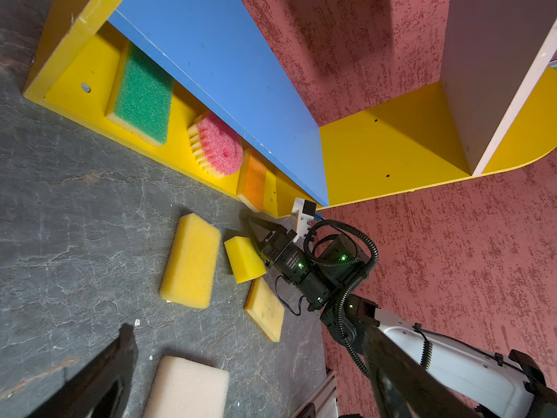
Measured from the camera, the closer of the green sponge near [140, 99] and the golden rectangular foam sponge near [247, 264] is the green sponge.
From the look of it, the cream rectangular foam sponge near [189, 391] is 282mm from the camera.
The estimated width of the yellow sponge near [187, 285] is 71mm.
